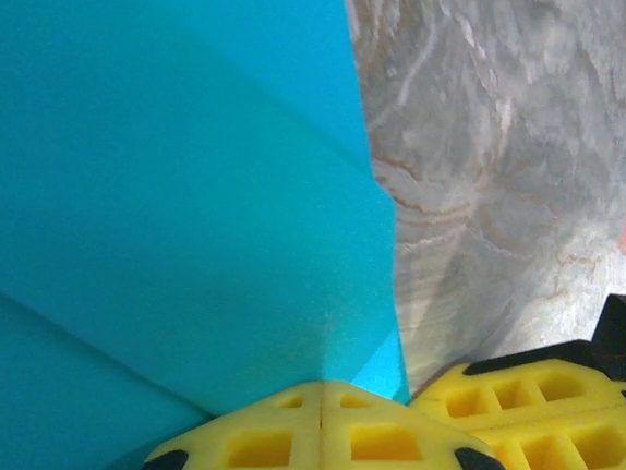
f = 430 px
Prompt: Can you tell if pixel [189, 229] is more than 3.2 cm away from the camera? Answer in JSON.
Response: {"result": true}

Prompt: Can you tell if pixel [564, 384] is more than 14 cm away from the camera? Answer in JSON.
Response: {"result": false}

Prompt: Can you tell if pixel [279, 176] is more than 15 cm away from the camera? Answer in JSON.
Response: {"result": false}

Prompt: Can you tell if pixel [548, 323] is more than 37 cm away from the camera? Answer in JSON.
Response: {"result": false}

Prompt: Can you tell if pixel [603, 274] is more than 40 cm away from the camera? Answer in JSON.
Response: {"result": false}

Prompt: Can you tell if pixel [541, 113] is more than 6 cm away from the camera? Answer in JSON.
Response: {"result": true}

